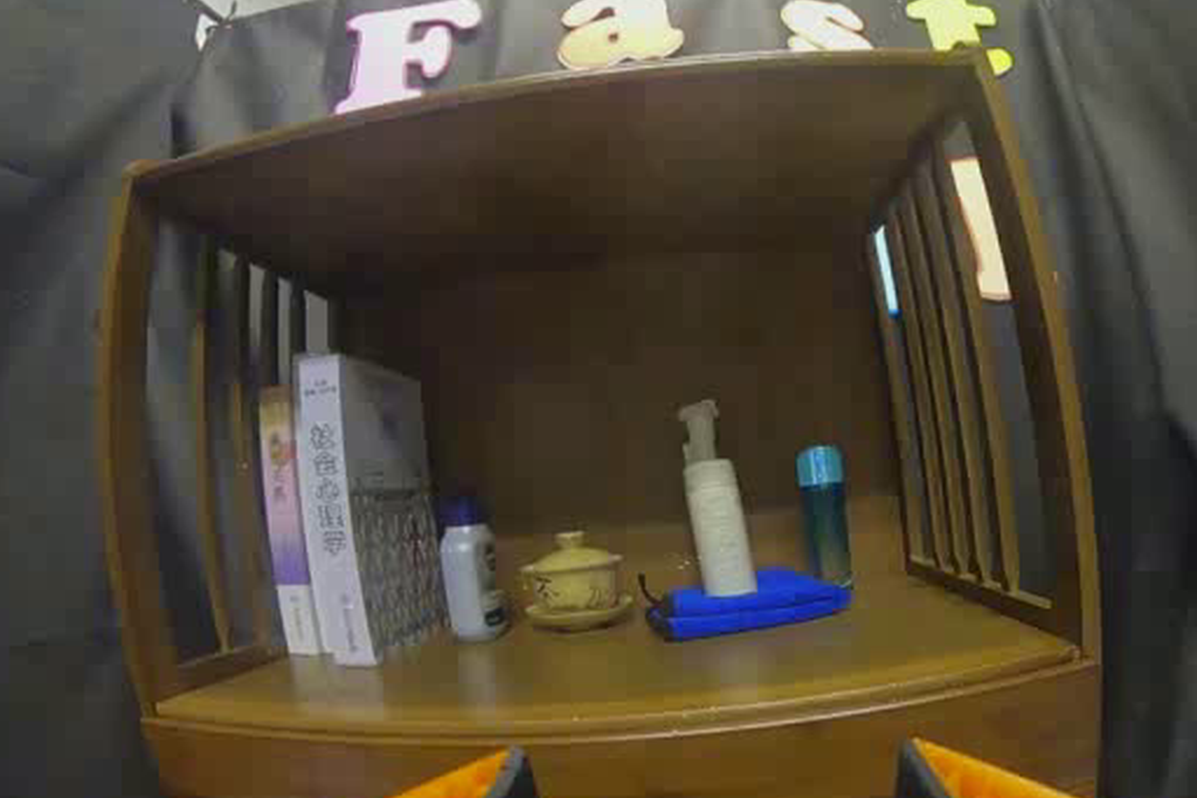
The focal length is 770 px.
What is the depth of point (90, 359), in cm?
86.1
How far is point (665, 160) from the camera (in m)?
0.516
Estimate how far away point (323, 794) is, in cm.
34.3
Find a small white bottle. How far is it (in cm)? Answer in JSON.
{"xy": [709, 476], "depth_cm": 64.5}
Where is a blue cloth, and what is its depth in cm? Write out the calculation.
Location: (791, 597)
Endpoints: (646, 619), (830, 585)
Size in pixels = √((830 − 646)² + (619 − 585)²) = 187 px
Actual size ≈ 14.0 cm
Distance from the camera = focal length × actual size ÷ size in pixels = 770 × 14.0 ÷ 187 = 57.6 cm
